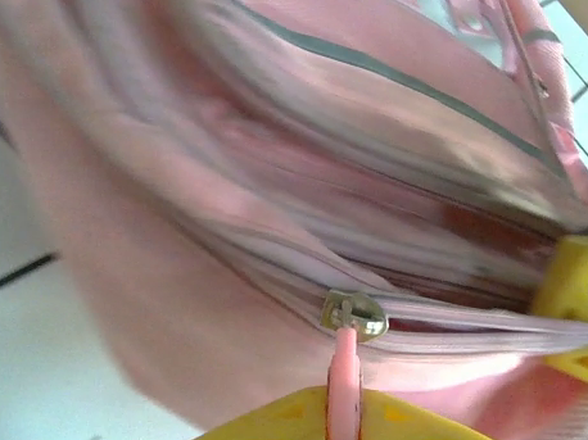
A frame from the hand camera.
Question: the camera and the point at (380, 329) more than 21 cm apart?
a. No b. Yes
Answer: a

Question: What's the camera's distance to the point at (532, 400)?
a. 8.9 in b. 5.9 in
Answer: b

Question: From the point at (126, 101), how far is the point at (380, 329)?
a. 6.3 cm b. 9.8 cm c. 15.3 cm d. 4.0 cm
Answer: b

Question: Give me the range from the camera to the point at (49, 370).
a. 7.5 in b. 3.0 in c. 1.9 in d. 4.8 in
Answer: a

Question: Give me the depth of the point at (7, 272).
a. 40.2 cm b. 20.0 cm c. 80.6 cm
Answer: b

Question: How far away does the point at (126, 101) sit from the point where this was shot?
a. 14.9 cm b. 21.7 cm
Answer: a

